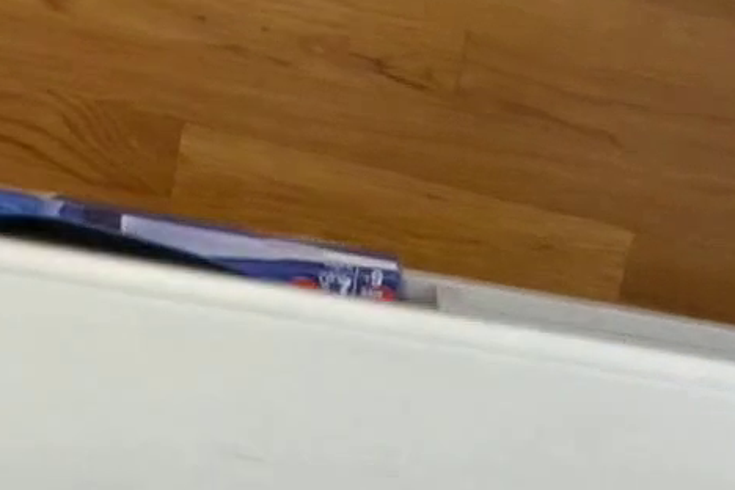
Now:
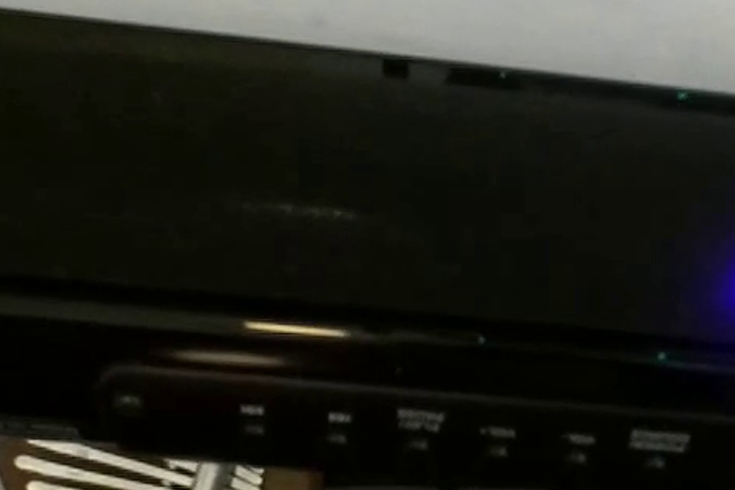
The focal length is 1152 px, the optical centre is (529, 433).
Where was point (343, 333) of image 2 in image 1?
out of view
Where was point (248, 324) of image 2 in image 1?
out of view
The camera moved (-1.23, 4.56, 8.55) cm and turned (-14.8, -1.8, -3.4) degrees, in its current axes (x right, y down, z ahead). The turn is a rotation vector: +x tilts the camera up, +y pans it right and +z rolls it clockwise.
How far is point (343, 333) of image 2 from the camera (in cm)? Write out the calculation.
Match in image 1: out of view, so can't triangulate
Depth ≈ 17.7 cm
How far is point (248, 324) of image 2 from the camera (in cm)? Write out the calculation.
Match in image 1: out of view, so can't triangulate
Depth ≈ 17.5 cm
